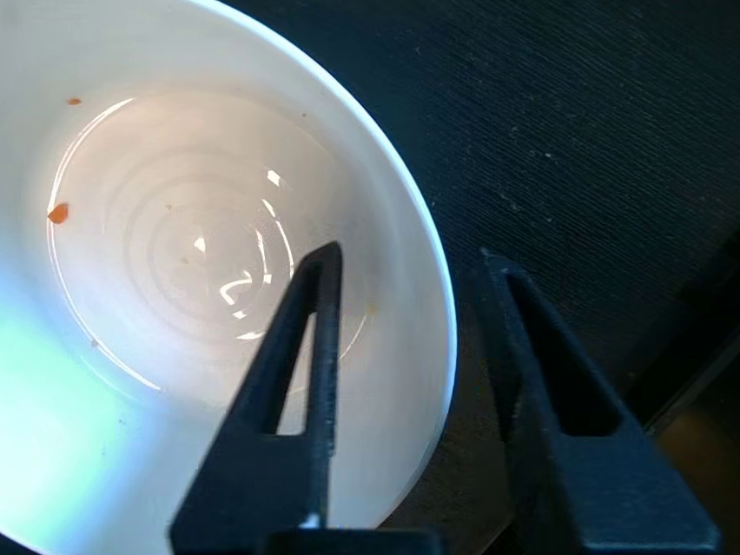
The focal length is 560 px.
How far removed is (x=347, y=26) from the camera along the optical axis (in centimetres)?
13.6

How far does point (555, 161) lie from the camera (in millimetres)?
137

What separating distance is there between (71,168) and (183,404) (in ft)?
0.22

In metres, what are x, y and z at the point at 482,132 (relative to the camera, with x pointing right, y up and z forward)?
(0.027, 0.035, 0.138)

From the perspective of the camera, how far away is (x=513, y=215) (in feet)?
0.47

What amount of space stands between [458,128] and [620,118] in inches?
1.49

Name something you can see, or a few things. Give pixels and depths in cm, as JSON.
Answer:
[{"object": "scraps", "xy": [57, 213], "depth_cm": 13.8}, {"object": "dish", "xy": [69, 255], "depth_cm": 14.1}]

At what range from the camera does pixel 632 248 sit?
0.461 ft

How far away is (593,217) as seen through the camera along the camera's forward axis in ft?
0.46

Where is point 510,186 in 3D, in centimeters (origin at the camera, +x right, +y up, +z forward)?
(3.5, 2.3, 14.1)

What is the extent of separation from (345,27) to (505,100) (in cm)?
4.2

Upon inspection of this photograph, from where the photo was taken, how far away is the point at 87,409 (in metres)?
0.14

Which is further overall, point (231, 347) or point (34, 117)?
point (231, 347)

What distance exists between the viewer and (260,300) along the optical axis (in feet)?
0.47

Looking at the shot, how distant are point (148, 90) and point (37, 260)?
0.172 feet

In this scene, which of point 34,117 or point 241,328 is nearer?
point 34,117

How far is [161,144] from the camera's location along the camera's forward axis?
0.436ft
